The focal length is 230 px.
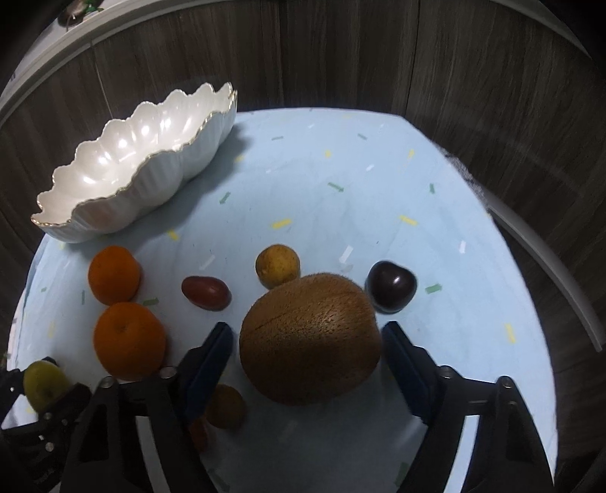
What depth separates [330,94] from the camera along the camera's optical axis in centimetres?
41.6

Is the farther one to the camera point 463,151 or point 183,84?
point 183,84

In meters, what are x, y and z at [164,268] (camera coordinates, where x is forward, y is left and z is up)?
(0.153, 0.107, -0.005)

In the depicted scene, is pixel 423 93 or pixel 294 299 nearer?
pixel 294 299

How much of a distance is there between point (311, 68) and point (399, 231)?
48.6 cm

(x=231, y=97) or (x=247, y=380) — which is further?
(x=231, y=97)

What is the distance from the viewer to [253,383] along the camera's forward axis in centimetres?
8.8

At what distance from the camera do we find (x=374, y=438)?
0.09 metres

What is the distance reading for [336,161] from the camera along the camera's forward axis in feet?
0.71

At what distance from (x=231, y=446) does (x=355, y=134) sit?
318mm

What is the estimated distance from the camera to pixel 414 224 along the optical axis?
0.17m

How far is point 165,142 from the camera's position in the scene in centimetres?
26.5

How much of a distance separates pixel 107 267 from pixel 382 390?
0.614ft

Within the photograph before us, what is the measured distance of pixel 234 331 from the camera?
0.13m

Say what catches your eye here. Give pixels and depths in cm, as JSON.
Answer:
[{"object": "brown kiwi", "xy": [311, 338], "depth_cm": 7.9}, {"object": "dark plum", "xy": [390, 286], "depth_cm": 11.8}, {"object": "white scalloped bowl", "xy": [129, 167], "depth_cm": 24.0}]

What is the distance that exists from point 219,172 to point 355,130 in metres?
0.18

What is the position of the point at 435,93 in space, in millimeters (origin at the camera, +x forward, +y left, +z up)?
(248, -199, 258)

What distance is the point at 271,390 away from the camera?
0.08 metres
